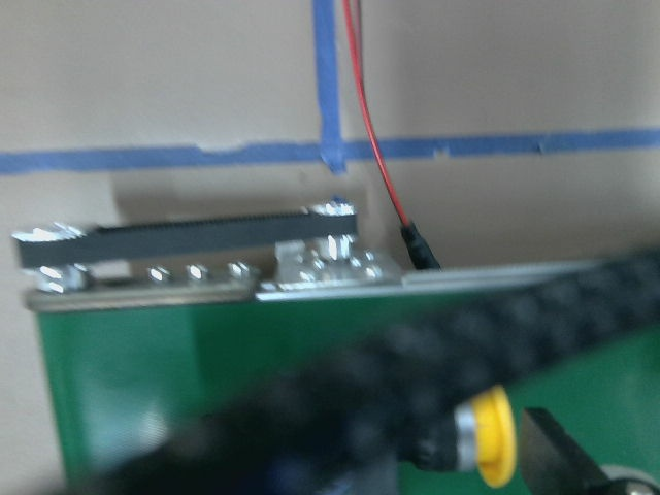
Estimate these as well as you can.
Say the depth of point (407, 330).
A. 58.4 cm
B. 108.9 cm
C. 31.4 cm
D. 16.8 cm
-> D
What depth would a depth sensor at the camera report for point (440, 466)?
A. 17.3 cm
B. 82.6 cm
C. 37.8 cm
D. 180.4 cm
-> A
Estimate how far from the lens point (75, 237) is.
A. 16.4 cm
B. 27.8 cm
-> A
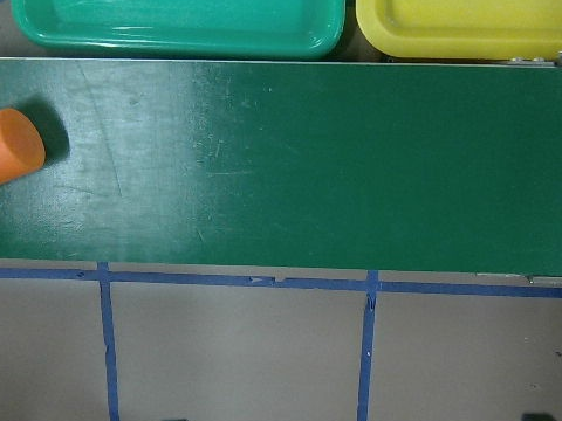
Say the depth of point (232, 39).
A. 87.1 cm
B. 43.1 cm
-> B
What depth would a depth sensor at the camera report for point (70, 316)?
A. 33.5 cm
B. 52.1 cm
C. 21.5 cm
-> B
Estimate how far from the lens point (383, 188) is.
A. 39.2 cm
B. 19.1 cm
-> A
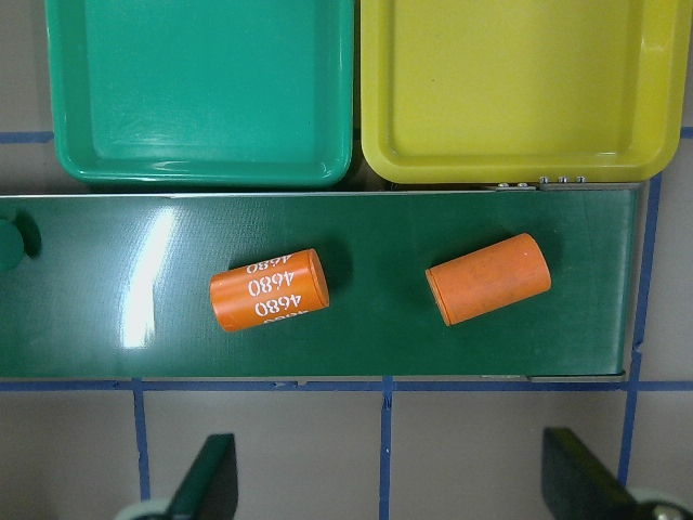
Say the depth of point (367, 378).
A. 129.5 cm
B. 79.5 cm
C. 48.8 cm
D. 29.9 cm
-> C
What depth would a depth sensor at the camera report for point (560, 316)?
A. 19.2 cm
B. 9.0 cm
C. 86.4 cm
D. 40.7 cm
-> D
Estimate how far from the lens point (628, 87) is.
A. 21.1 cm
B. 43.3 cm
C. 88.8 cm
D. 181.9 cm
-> B
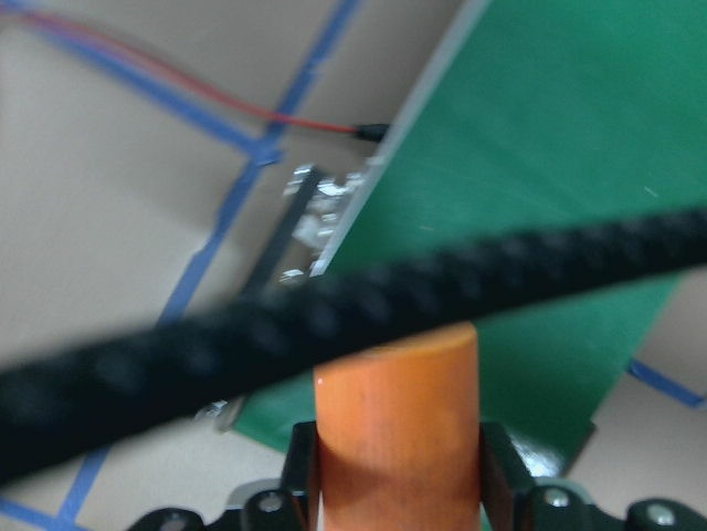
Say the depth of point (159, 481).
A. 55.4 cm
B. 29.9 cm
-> B
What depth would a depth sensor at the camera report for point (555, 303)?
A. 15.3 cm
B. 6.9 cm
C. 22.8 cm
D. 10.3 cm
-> C
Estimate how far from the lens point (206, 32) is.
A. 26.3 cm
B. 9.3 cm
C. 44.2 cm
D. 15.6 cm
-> A
